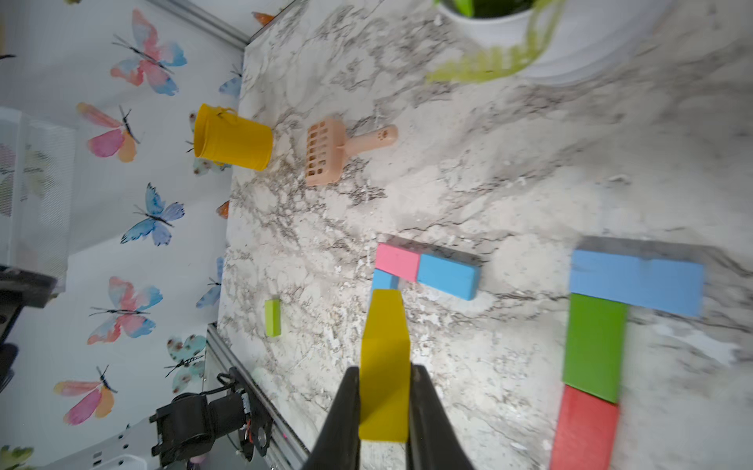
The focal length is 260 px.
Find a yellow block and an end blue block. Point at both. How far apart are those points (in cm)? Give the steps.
Yellow block: at (385, 345), depth ≈ 8.3 cm
End blue block: at (445, 275), depth ≈ 25.0 cm
Difference across the image ≈ 6.2 cm
Depth difference = 25.0 − 8.3 = 16.7 cm
Total distance = √(difference across the image² + depth difference²) = √(6.2² + 16.7²) = 17.8 cm
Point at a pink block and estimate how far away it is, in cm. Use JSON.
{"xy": [398, 261], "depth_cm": 28.8}
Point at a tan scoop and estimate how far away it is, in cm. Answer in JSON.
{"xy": [330, 147], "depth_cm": 36.9}
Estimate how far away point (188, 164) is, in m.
0.668
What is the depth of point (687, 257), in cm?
16.0
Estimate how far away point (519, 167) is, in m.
0.225
